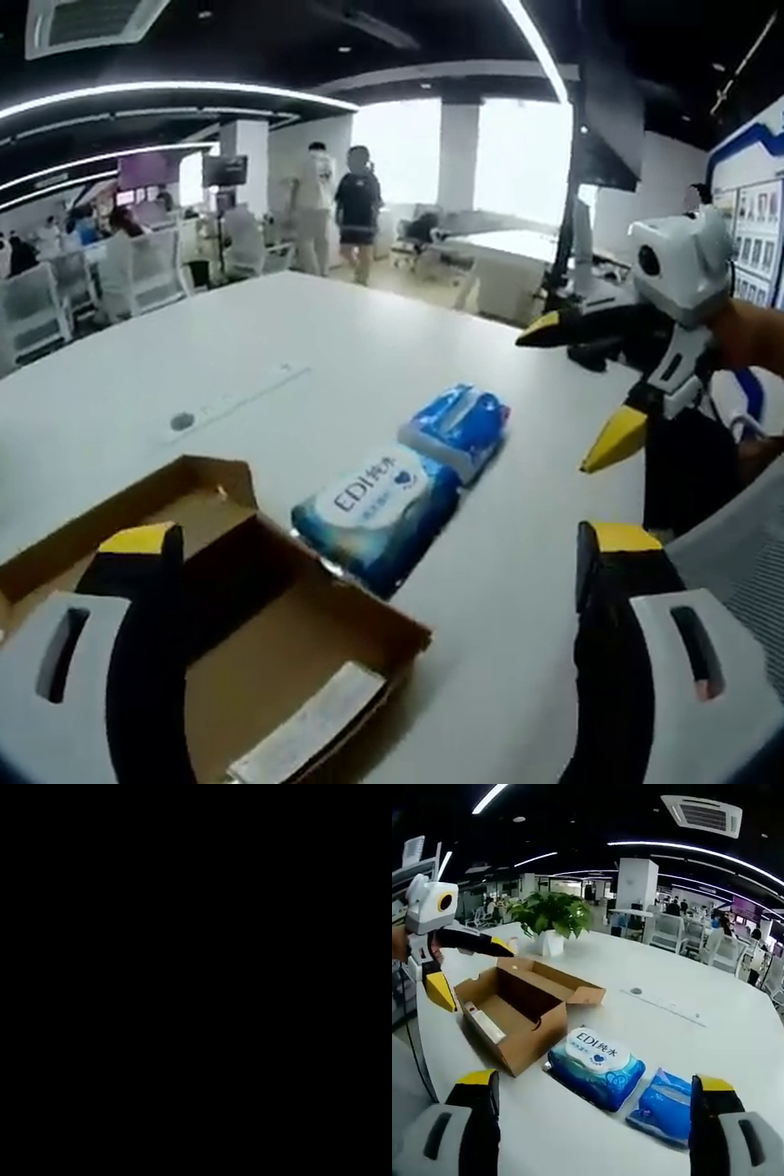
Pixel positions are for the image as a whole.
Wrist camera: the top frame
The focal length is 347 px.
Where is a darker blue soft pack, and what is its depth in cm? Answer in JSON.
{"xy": [459, 428], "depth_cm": 38.1}
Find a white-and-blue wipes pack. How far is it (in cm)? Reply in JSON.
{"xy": [377, 510], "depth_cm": 27.1}
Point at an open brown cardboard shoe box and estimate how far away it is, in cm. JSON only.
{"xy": [231, 638], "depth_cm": 20.8}
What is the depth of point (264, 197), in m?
5.45
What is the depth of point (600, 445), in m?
0.16
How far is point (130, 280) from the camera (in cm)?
170.5
